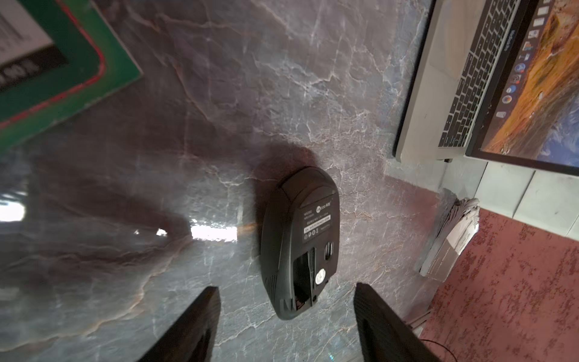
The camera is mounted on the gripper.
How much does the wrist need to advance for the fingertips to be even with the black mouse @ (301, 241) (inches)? 1.0 in
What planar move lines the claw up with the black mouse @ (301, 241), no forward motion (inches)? right: 0.3 in / up: 0.3 in
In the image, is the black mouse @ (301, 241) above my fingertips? yes
